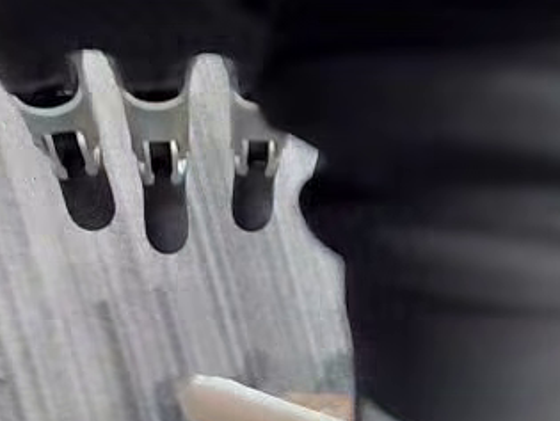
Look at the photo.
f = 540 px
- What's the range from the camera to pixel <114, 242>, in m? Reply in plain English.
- Around 0.614 m.
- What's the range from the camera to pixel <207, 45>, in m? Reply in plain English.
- Around 0.083 m.
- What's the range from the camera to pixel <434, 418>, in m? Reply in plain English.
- Around 0.063 m.
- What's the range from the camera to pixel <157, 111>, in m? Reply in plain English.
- Around 0.131 m.
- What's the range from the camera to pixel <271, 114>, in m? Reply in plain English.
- Around 0.066 m.
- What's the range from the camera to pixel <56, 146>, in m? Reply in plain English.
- Around 0.140 m.
